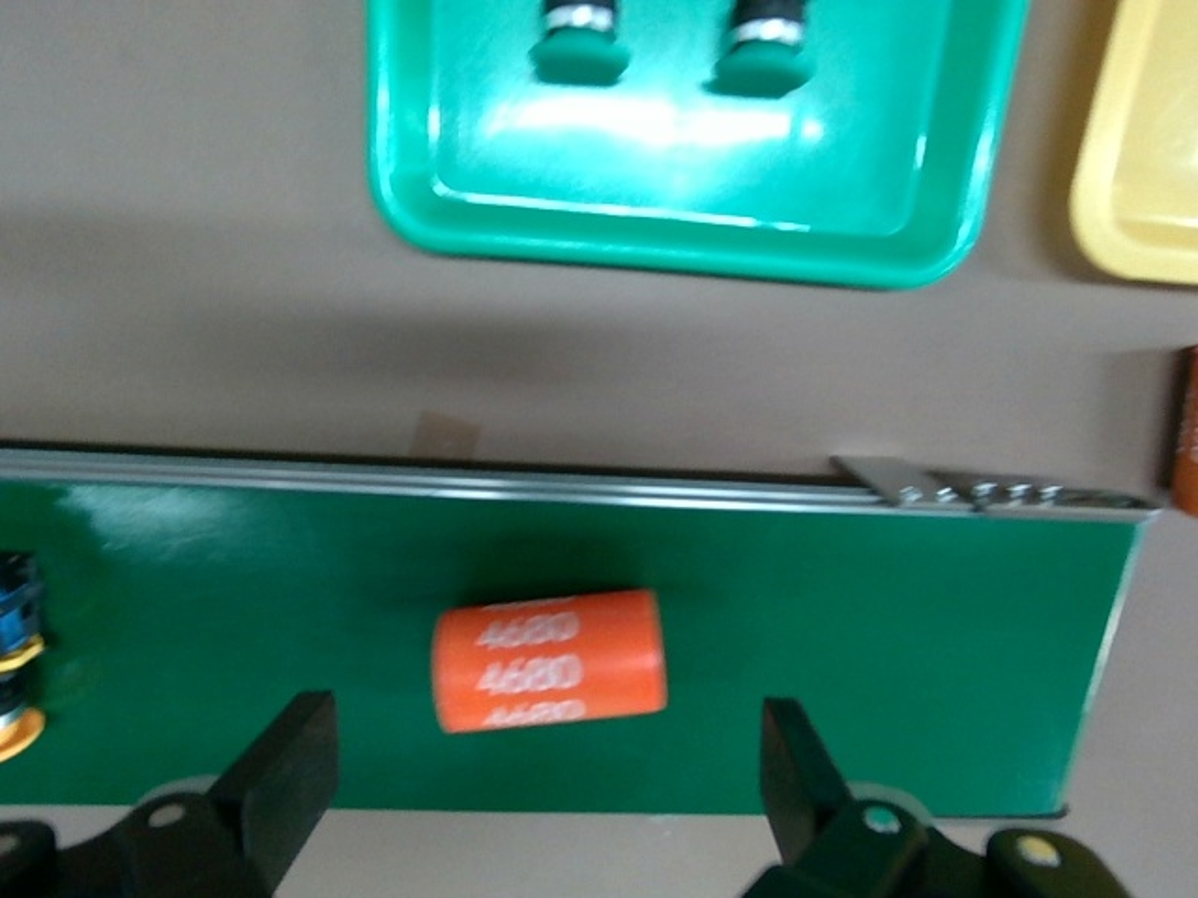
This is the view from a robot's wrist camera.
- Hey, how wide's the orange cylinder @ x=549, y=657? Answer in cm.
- 4.4 cm wide.
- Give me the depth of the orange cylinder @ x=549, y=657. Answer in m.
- 0.254 m or so.
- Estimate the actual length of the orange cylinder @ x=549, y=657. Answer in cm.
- 8.2 cm end to end.
